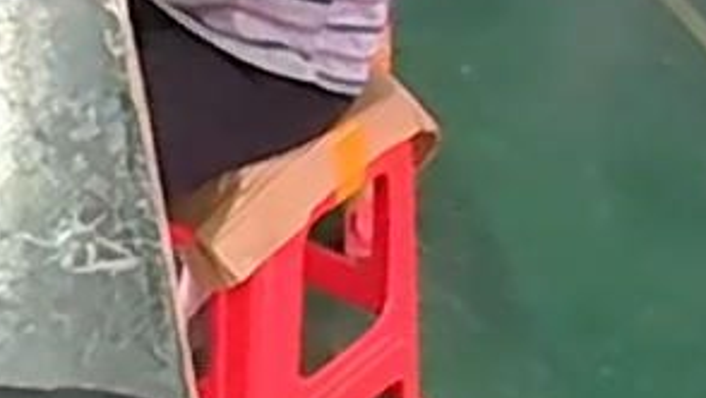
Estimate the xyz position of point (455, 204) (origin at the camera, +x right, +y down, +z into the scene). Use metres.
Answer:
(0.144, 0.009, 2.199)

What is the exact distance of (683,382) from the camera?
1989mm

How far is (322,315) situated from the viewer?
1.92m

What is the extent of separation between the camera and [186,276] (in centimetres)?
146.4

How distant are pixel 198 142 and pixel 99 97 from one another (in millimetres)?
470

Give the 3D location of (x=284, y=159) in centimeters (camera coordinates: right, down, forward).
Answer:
(-6.7, -3.9, 147.9)

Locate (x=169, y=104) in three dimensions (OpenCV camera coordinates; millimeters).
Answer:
(-179, -93, 1478)

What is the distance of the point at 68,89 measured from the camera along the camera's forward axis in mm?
1040

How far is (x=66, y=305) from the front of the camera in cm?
81.9

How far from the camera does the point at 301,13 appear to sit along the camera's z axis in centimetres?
144.9

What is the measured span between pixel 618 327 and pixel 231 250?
2.625ft

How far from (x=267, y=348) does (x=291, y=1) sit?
34.9 centimetres

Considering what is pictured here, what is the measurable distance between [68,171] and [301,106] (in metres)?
0.56

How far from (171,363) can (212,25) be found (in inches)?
27.95

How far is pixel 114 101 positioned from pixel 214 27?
42.8 cm

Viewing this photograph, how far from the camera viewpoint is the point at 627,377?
1.99 metres

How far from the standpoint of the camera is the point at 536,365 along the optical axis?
6.607ft

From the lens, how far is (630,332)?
81.95 inches
